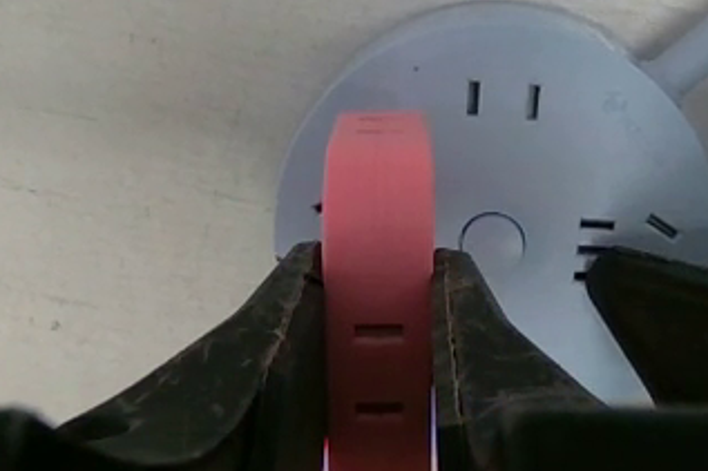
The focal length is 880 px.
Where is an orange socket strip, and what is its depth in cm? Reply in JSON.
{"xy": [378, 197], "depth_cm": 12.7}
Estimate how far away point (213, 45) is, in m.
0.22
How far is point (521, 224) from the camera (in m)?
0.20
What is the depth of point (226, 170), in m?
0.23
